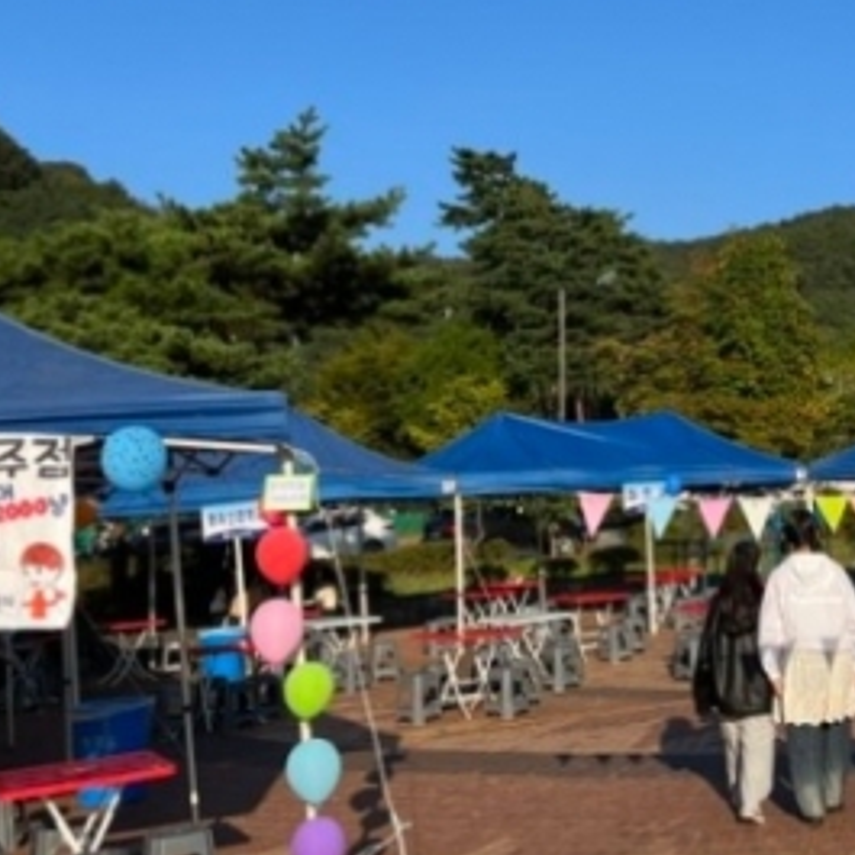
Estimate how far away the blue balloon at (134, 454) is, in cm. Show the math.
Opposite edges: (100, 458), (168, 458)
Real size ≈ 30.7 cm
Size in pixels = 168 - 100 = 68 px
Focal length ≈ 1610 px
Depth = focal length * real size / size in pixels = 1610 * 30.7 / 68 = 726.9 cm
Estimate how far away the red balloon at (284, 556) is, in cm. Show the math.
Opposite edges: (282, 523), (282, 589)
Real size ≈ 28.3 cm
Size in pixels = 589 - 523 = 66 px
Depth = focal length * real size / size in pixels = 1610 * 28.3 / 66 = 690.3 cm
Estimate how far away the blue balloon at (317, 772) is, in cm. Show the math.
Opposite edges: (313, 736), (313, 807)
Real size ≈ 27.8 cm
Size in pixels = 807 - 736 = 71 px
Depth = focal length * real size / size in pixels = 1610 * 27.8 / 71 = 630.4 cm
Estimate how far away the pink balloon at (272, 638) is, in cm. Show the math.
Opposite edges: (275, 596), (275, 671)
Real size ≈ 30.6 cm
Size in pixels = 671 - 596 = 75 px
Depth = focal length * real size / size in pixels = 1610 * 30.6 / 75 = 656.9 cm
